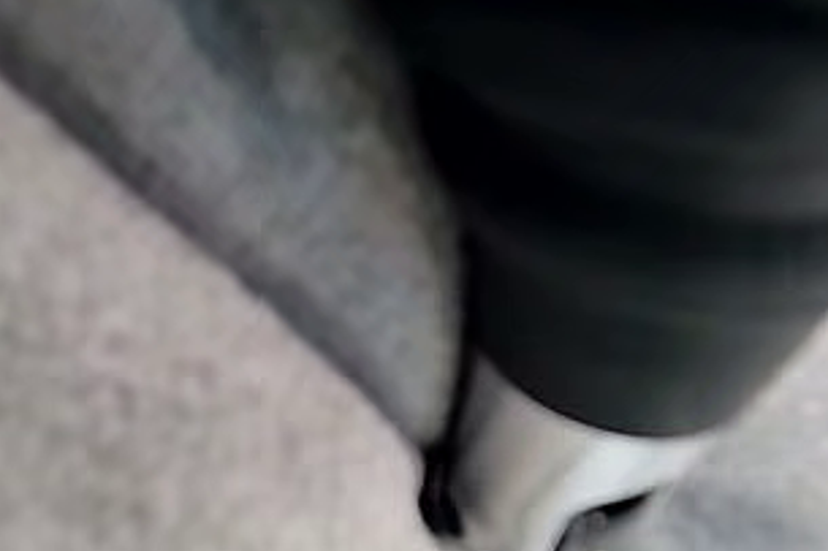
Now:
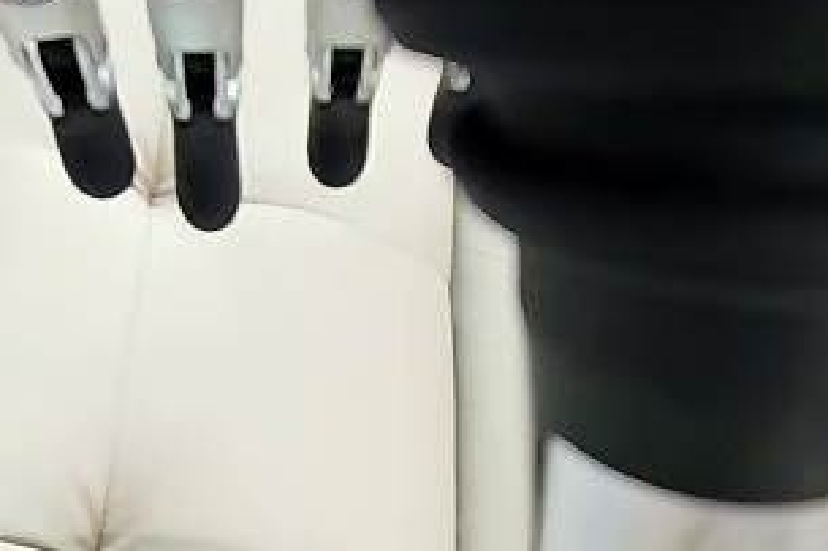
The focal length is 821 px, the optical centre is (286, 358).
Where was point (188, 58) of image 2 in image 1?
moved
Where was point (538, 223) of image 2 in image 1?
on the gripper
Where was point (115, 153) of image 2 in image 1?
moved
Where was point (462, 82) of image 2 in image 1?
on the gripper
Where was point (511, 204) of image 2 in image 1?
on the gripper
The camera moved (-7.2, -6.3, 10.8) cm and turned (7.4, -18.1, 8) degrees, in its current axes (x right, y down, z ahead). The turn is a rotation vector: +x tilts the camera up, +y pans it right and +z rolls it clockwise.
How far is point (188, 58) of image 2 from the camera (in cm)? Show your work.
Same point in image 1: it moved, so can't triangulate
Depth ≈ 17.1 cm
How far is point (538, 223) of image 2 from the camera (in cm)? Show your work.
Same point in image 1: it moves with the camera, so can't triangulate
Depth ≈ 6.2 cm
